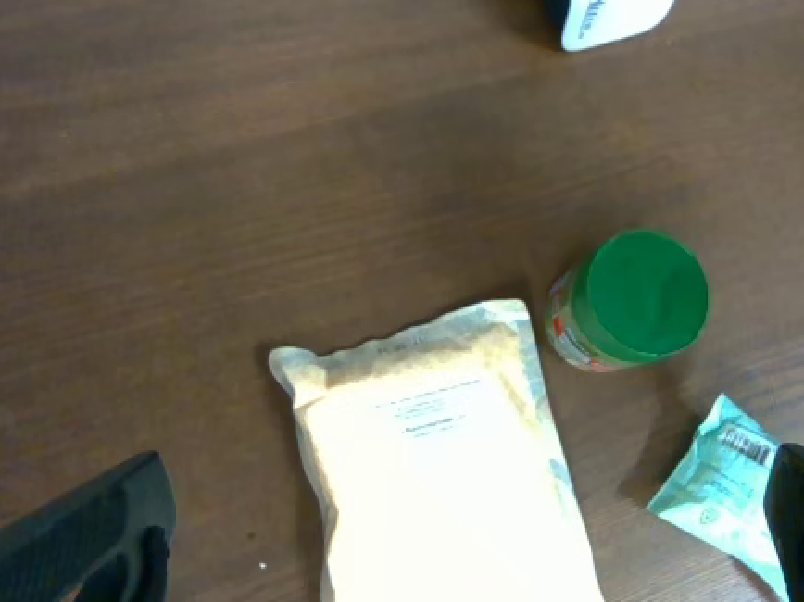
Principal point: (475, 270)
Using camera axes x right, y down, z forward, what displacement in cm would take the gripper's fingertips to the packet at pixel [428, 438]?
-2.3, 5.7, 22.9
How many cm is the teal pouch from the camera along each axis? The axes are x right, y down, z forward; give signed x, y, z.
12.8, 12.6, 32.6
